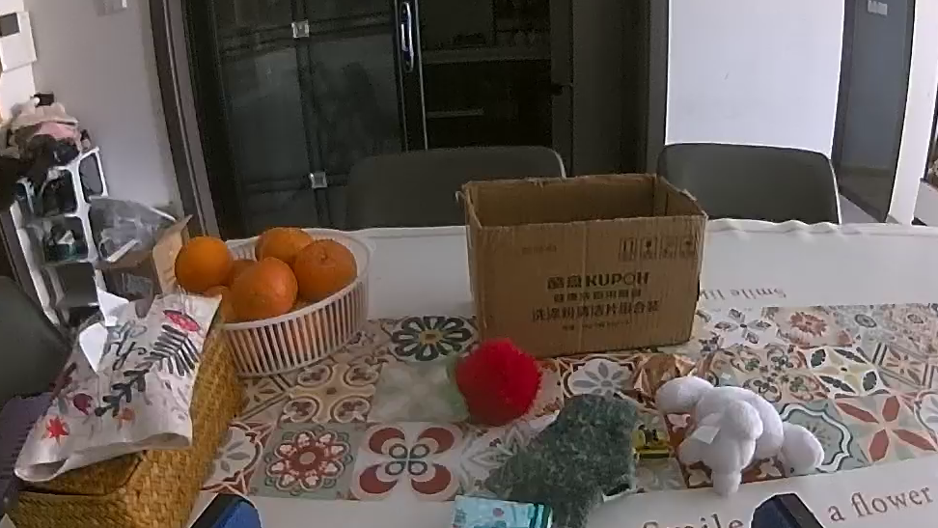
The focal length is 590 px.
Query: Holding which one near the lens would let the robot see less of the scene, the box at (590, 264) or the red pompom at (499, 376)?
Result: the box
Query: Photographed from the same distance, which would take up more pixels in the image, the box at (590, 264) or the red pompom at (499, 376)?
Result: the box
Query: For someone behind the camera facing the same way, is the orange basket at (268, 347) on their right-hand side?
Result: no
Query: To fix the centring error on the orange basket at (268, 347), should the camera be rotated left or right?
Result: left
